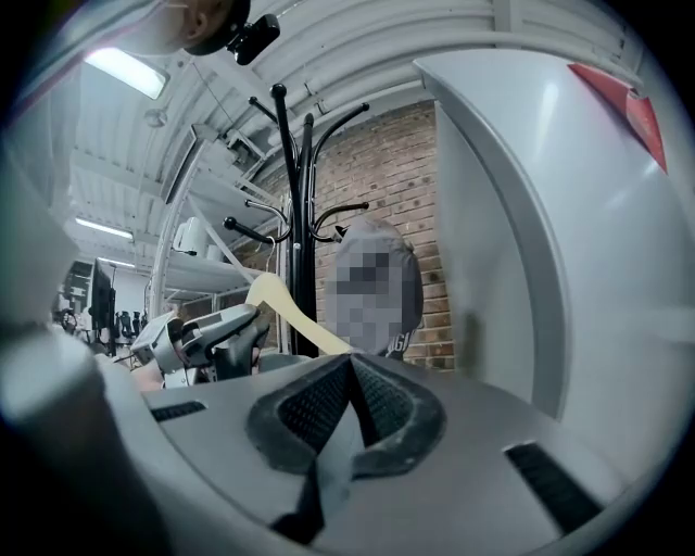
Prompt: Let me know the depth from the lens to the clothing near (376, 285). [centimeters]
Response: 19.0

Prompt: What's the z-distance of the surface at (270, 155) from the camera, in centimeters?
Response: 114.9

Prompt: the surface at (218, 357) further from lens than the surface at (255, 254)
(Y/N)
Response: N

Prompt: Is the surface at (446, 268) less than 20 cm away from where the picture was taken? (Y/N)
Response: N

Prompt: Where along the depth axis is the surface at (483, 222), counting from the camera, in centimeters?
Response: 16.0

